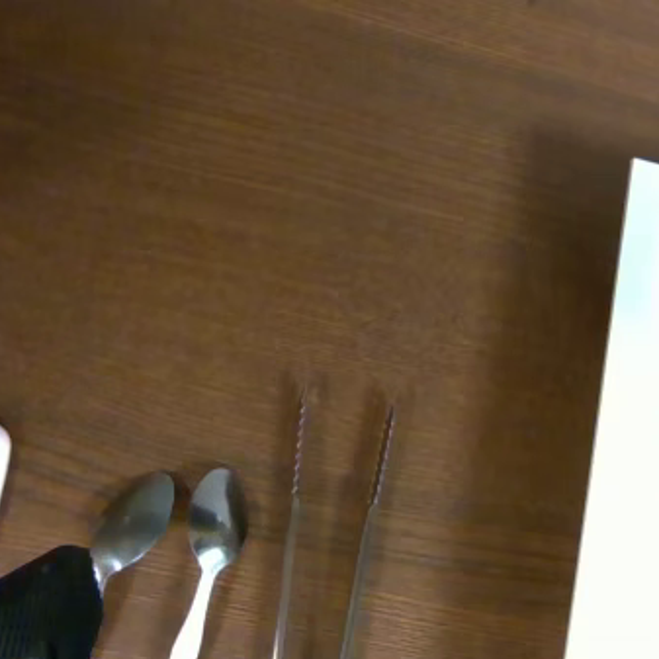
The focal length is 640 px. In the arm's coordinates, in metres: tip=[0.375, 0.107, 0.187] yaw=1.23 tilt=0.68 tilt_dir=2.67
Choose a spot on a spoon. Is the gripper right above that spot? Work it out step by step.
Spoon: at (137, 511)
Spot straight below the gripper: (353, 522)
Error right in the image ≈ -0.092 m
Error up in the image ≈ 0.005 m
Image right, in the arm's axes = (cos(yaw), sin(yaw)) = (cos(1.23), sin(1.23)) = (0.334, 0.942)
Image up, in the arm's axes = (-sin(yaw), cos(yaw)) = (-0.942, 0.334)
Move = error right · image right + error up · image up = -0.092 · (0.334, 0.942) + 0.005 · (-0.942, 0.334) = (-0.035, -0.085) m
Target = tip + move = (0.375, 0.107) + (-0.035, -0.085) = (0.340, 0.022) m
Length of the move = √((-0.035)² + (-0.085)²) = 0.092 m
Lined up (within 0.02 m)? 0.092 ≥ 0.02, so no
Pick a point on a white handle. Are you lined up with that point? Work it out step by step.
White handle: at (186, 652)
Spot straight below the gripper: (353, 522)
Error right in the image ≈ -0.069 m
Error up in the image ≈ -0.053 m
Image right, in the arm's axes = (cos(yaw), sin(yaw)) = (cos(1.23), sin(1.23)) = (0.334, 0.942)
Image up, in the arm's axes = (-sin(yaw), cos(yaw)) = (-0.942, 0.334)
Move = error right · image right + error up · image up = -0.069 · (0.334, 0.942) + (-0.053) · (-0.942, 0.334) = (0.027, -0.083) m
Target = tip + move = (0.375, 0.107) + (0.027, -0.083) = (0.402, 0.024) m
Length of the move = √(0.027² + (-0.083)²) = 0.087 m
Lined up (within 0.02 m)? 0.087 ≥ 0.02, so no
